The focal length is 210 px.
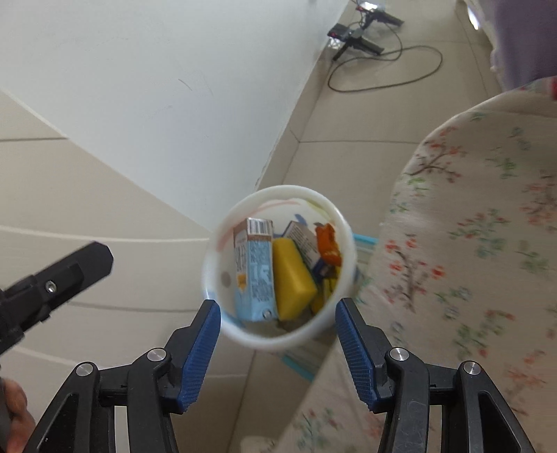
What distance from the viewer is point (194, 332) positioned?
0.263 ft

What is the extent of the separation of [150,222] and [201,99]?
35.6 cm

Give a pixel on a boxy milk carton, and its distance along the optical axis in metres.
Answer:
[256,279], 0.295 metres

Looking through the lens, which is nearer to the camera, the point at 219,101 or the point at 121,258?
the point at 121,258

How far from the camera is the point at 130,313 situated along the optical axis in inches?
11.56

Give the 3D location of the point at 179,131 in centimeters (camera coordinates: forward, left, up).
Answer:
(44.1, 23.7, 24.3)

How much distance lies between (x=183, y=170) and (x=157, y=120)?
141 mm

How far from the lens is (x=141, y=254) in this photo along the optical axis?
31.8 centimetres

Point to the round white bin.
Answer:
(334,314)

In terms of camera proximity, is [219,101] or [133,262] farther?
[219,101]

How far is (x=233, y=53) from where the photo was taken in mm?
496

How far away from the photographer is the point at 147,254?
0.33 m

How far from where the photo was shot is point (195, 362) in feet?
0.23

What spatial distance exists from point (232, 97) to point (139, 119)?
0.943ft

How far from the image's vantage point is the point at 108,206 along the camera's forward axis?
263 millimetres

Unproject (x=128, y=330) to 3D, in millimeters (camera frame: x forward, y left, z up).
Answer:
(287, 262, -168)

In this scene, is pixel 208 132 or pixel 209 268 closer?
pixel 209 268

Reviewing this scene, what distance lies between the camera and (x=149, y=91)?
35.1 cm

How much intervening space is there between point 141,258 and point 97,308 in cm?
12.1
